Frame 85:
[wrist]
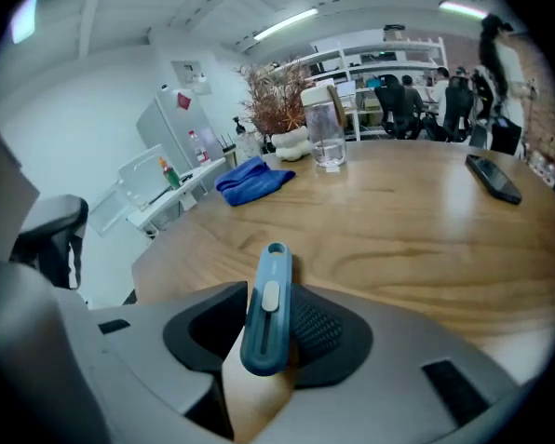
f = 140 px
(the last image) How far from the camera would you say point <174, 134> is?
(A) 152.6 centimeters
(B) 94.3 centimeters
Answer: (B) 94.3 centimeters
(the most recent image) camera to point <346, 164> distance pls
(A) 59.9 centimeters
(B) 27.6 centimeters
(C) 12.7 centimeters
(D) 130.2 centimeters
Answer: (B) 27.6 centimeters
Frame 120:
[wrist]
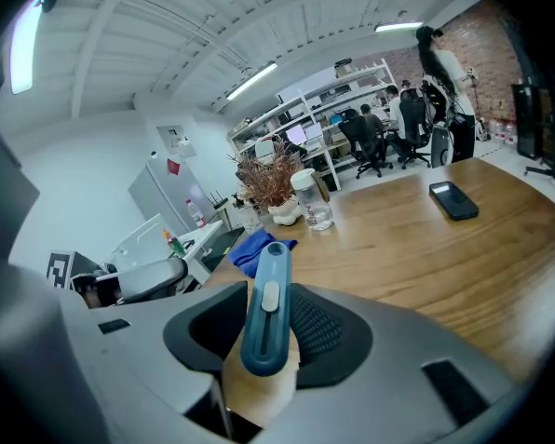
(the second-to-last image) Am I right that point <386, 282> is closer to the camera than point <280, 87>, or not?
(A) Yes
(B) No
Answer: (A) Yes
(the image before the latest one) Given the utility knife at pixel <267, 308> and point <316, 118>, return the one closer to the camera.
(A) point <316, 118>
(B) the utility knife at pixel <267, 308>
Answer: (B) the utility knife at pixel <267, 308>
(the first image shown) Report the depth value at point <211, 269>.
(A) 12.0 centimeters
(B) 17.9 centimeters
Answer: (B) 17.9 centimeters
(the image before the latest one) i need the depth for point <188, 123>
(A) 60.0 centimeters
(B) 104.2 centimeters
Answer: (B) 104.2 centimeters
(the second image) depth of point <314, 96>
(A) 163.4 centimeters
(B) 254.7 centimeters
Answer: (B) 254.7 centimeters
